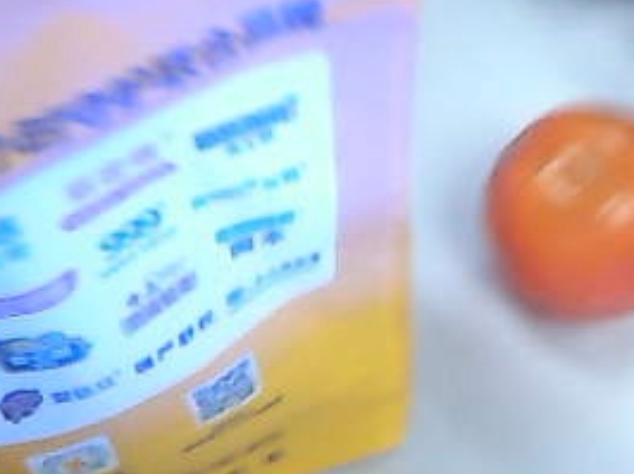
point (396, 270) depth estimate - 28 cm.
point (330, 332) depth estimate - 29 cm.
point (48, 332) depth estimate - 23 cm.
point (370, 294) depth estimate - 28 cm.
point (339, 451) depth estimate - 35 cm.
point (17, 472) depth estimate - 27 cm.
